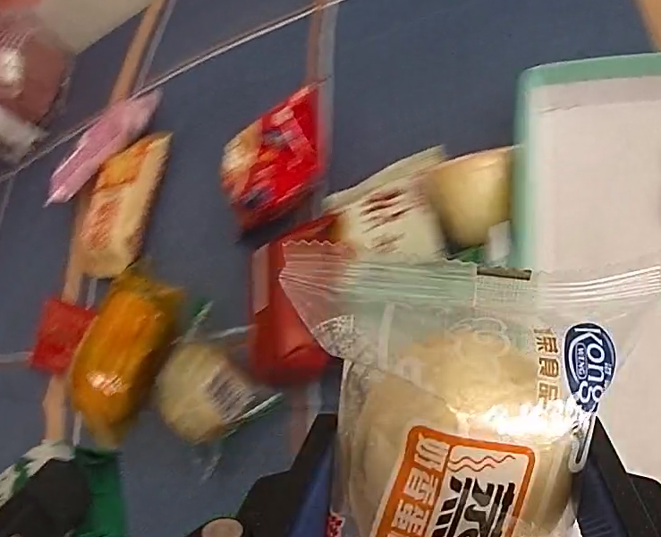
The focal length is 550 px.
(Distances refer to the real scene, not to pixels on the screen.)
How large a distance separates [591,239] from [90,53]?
591mm

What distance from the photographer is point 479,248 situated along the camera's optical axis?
0.747ft

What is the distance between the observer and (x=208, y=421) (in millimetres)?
263

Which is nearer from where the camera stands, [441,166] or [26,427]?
[441,166]

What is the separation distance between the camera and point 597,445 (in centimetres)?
9.6

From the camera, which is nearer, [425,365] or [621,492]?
[621,492]

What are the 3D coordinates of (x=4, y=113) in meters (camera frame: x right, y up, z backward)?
(-0.336, 0.152, -0.469)

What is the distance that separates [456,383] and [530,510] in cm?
2.9

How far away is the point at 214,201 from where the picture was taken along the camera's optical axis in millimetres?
339

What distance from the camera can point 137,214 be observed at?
0.35 m

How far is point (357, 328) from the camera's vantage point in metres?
0.11

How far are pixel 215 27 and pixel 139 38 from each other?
13.4 centimetres

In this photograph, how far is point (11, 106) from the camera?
0.48 meters

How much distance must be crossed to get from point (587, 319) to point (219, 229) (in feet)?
0.84

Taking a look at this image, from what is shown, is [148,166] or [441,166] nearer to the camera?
[441,166]

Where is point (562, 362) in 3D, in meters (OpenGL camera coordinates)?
(0.044, -0.018, -0.097)

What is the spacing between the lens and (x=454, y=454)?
3.63 inches

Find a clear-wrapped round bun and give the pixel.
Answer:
(469, 440)
